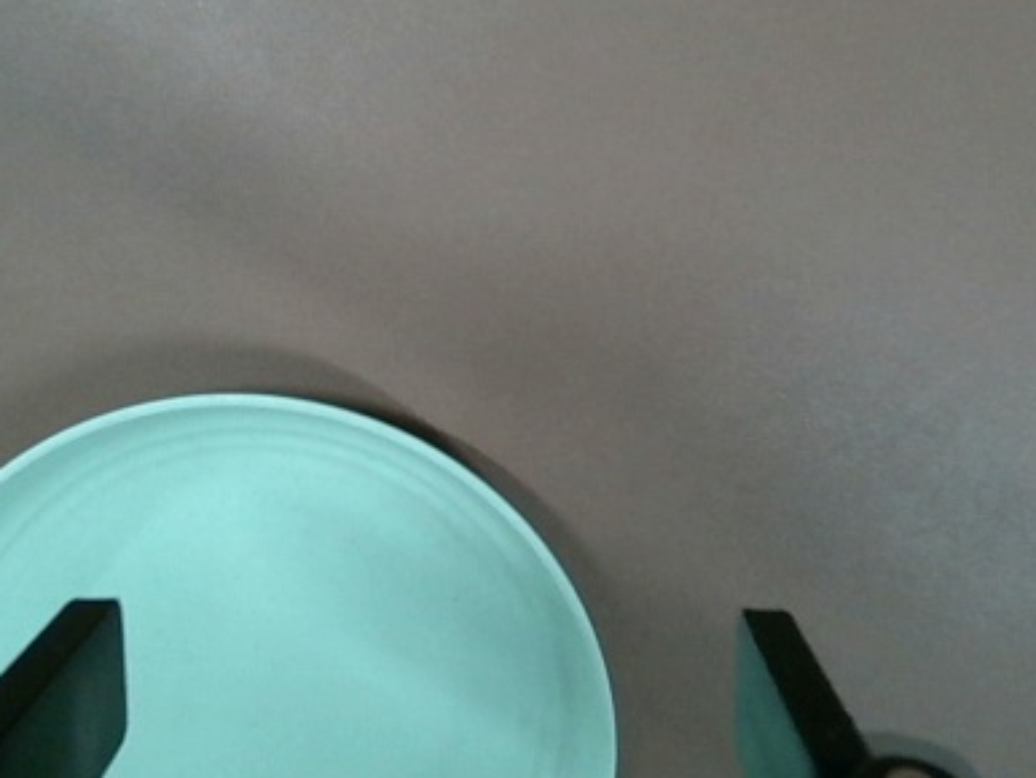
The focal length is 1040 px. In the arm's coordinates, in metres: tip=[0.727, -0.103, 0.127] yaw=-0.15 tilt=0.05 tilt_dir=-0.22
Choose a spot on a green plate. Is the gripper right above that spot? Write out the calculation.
Green plate: at (371, 709)
Where the gripper would land: (436, 472)
Offset right in the picture: about -0.022 m
Offset up in the picture: about -0.078 m
Picture right, in the arm's axes = (cos(yaw), sin(yaw)) = (cos(-0.15), sin(-0.15)) = (0.989, -0.149)
Picture up, in the arm's axes = (-sin(yaw), cos(yaw)) = (0.149, 0.989)
Move = offset right * picture right + offset up * picture up = -0.022 * (0.989, -0.149) + (-0.078) * (0.149, 0.989) = (-0.033, -0.074) m
New position = tip + move = (0.727, -0.103) + (-0.033, -0.074) = (0.694, -0.177) m
Length of the move = sqrt((-0.033)^2 + (-0.074)^2) = 0.081 m
Lined up (within 0.02 m)? 0.081 >= 0.02, so no
